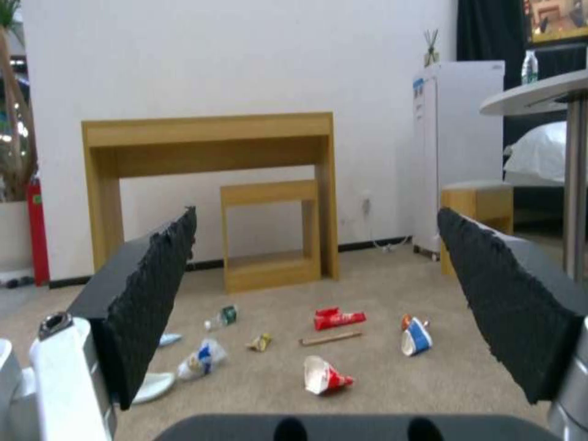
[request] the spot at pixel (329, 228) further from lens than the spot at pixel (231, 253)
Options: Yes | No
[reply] No
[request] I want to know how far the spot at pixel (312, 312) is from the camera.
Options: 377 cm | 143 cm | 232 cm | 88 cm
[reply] 143 cm
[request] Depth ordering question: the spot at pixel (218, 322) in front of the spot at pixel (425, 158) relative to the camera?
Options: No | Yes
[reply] Yes
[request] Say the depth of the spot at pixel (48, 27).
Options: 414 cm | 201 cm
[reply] 201 cm
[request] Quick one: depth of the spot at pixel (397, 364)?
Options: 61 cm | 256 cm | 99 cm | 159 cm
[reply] 99 cm
